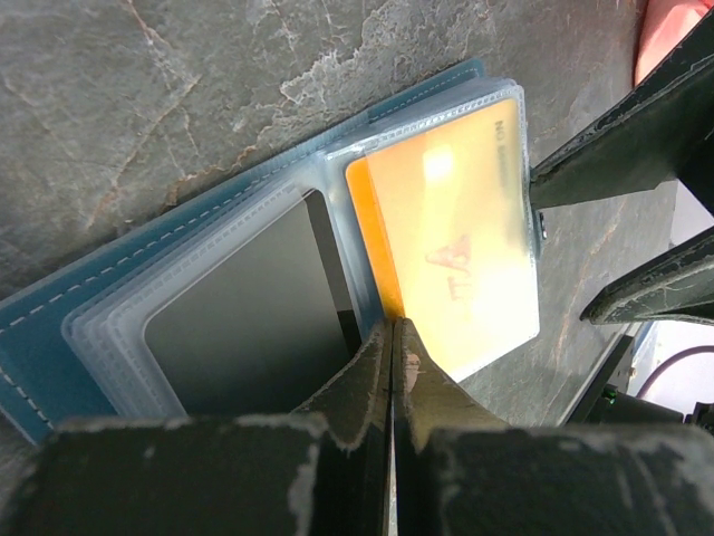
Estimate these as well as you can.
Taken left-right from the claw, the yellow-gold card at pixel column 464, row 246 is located 22 millimeters right.
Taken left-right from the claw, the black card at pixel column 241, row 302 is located 29 millimeters left.
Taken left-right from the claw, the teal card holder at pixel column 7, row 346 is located 59 millimeters left.
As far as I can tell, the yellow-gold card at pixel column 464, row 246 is 148 millimeters from the camera.
